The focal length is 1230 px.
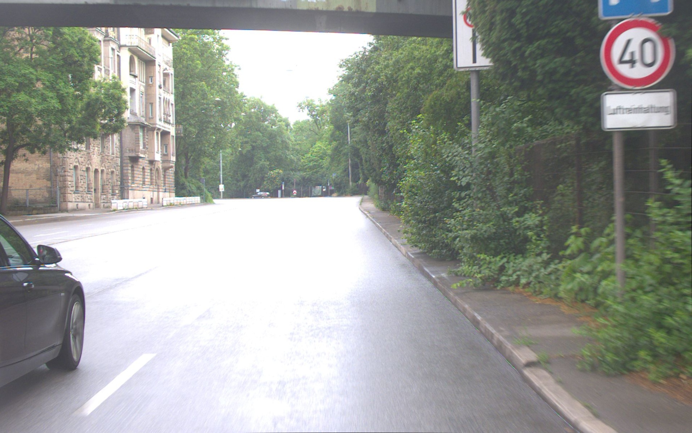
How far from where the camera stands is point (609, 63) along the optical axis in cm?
1013

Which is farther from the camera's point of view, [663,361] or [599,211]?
[599,211]

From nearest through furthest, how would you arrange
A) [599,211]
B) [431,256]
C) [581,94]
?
[581,94] < [599,211] < [431,256]

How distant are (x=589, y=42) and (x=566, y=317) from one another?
319 centimetres

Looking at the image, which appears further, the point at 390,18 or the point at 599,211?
the point at 390,18

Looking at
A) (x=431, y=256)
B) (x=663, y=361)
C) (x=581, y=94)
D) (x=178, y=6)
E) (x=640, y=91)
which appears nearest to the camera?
(x=663, y=361)

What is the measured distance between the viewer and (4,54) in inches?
2621

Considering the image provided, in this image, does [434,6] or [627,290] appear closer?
[627,290]

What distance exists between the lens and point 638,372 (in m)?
9.38

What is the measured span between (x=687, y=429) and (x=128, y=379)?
14.8 ft

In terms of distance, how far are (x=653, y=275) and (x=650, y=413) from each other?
2946mm

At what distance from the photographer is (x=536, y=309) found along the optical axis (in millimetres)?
14348

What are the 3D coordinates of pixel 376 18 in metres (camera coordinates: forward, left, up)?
(22.21, -0.59, 3.44)

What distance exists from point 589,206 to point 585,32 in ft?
9.85

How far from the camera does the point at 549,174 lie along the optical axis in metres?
16.3

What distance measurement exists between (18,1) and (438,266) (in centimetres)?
864

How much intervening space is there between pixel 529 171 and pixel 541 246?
61.5 inches

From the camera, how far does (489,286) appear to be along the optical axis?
16387 mm

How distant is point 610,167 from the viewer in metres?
12.9

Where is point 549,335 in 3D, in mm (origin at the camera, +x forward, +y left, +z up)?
(11956, -1990, -1185)

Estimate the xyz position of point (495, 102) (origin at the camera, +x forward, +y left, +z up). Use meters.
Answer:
(20.76, -2.56, 1.82)

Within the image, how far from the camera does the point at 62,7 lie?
21.2 m

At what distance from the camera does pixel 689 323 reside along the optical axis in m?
8.69
